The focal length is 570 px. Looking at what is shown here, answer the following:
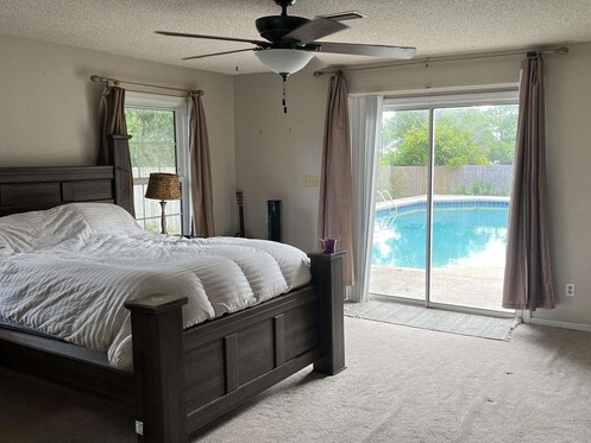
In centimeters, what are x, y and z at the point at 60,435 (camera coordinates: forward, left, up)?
(312, 127, -116)

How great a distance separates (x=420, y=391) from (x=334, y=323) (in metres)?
0.70

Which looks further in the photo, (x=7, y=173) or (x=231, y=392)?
(x=7, y=173)

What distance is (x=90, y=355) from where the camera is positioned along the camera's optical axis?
2914 mm

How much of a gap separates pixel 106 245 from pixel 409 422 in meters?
2.31

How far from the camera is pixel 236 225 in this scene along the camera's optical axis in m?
6.55

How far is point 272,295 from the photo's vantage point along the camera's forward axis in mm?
3400

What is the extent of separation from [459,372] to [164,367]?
7.09 ft

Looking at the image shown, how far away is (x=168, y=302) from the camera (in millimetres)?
2572

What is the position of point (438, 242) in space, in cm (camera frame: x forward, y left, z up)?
(546, -139, -21)

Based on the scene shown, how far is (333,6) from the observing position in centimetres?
342

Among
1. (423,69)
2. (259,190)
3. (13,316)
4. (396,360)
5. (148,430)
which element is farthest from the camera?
(259,190)

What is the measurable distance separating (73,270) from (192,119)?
117 inches

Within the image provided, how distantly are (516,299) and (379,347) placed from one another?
52.4 inches

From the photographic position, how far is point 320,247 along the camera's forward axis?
5911mm

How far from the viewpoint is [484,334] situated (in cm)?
462

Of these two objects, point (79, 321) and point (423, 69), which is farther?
point (423, 69)

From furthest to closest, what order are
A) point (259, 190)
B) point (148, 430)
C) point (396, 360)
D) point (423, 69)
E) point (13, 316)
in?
point (259, 190) > point (423, 69) > point (396, 360) > point (13, 316) > point (148, 430)

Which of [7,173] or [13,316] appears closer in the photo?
[13,316]

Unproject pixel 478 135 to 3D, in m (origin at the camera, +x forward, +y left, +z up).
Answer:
(5.14, -1.69, 0.79)

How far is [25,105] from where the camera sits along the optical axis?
4.46m

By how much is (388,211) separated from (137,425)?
3642 mm

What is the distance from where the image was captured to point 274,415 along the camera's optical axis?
10.7 feet
